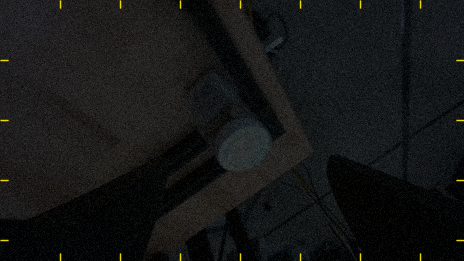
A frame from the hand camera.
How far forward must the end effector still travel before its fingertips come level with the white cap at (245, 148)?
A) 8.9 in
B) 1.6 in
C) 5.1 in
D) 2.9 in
D) 2.9 in
